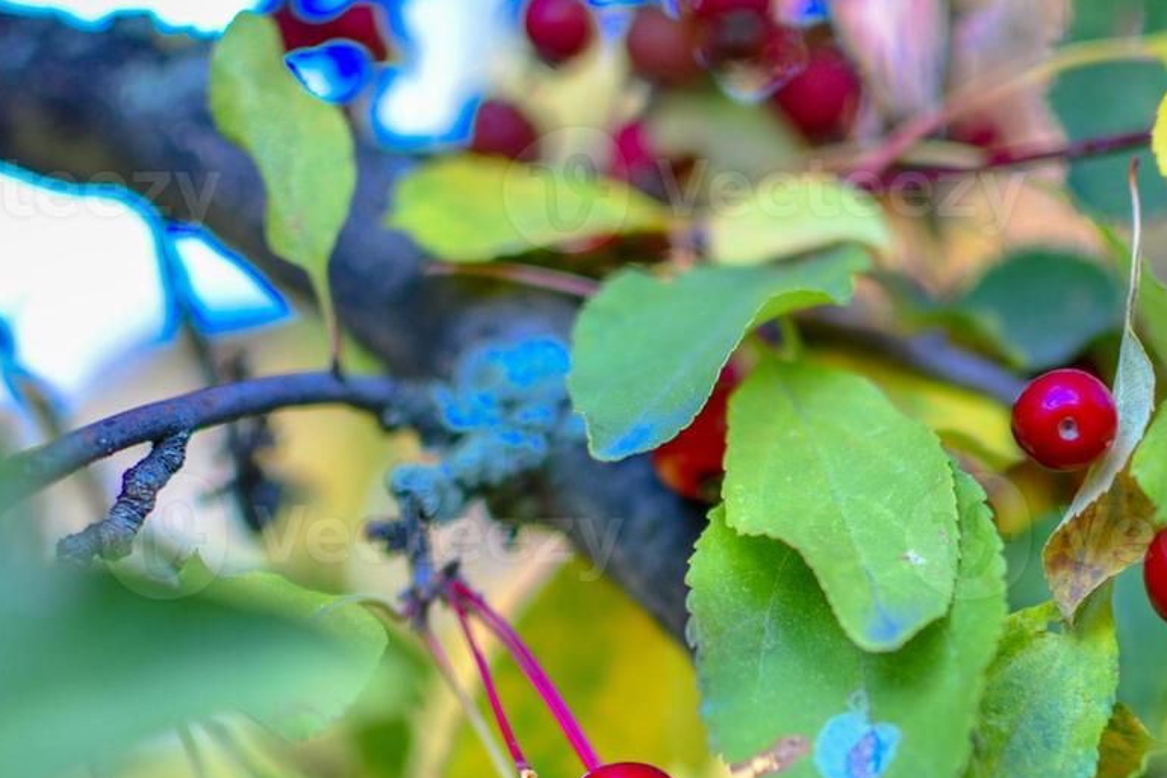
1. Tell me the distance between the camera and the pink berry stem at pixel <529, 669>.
18.3 centimetres, roughly.
